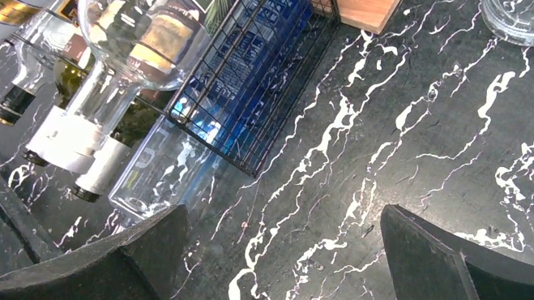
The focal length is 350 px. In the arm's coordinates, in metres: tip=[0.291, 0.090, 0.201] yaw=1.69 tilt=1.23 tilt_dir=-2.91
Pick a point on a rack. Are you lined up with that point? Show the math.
Rack: pixel (268, 105)
Going straight down, the gripper lands at: (341, 252)
Error right in the picture ≈ -0.070 m
Error up in the picture ≈ 0.159 m
Picture right, in the arm's axes = (cos(yaw), sin(yaw)) = (cos(1.69), sin(1.69)) = (-0.119, 0.993)
Picture up, in the arm's axes = (-sin(yaw), cos(yaw)) = (-0.993, -0.119)
Move = error right * picture right + error up * picture up = -0.070 * (-0.119, 0.993) + 0.159 * (-0.993, -0.119) = (-0.150, -0.088) m
New position = tip + move = (0.291, 0.090) + (-0.150, -0.088) = (0.141, 0.002) m
Length of the move = sqrt((-0.150)^2 + (-0.088)^2) = 0.174 m
Lined up (within 0.02 m)? 0.174 >= 0.02, so no
